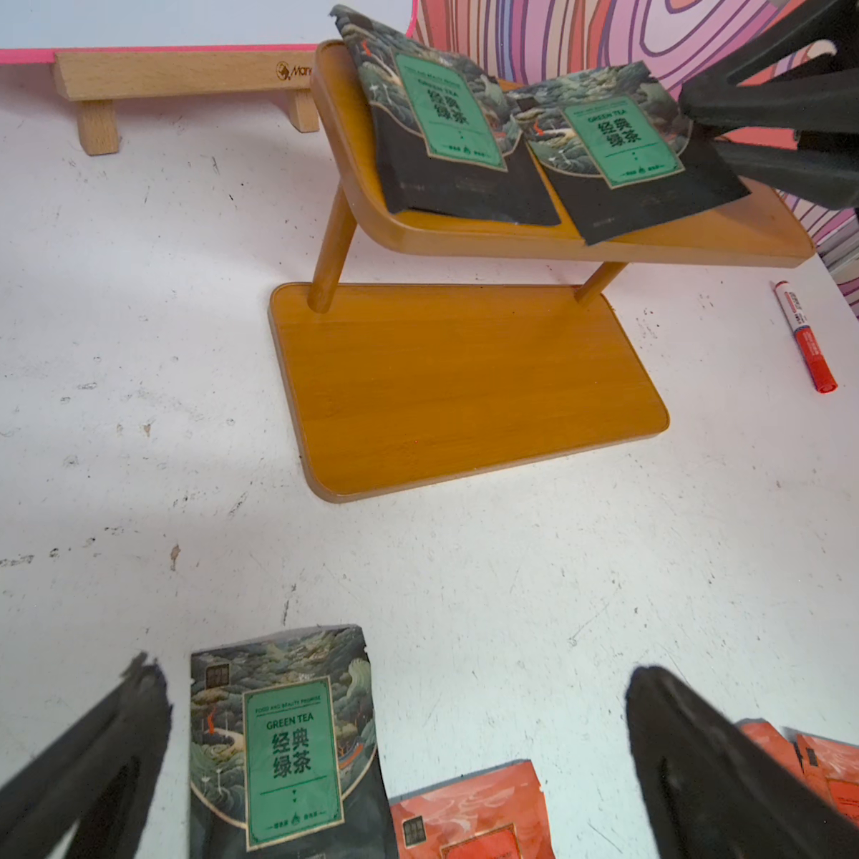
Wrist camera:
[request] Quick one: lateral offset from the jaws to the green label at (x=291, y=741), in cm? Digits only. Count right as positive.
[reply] -4.5
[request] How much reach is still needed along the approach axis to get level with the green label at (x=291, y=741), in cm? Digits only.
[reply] 6.1
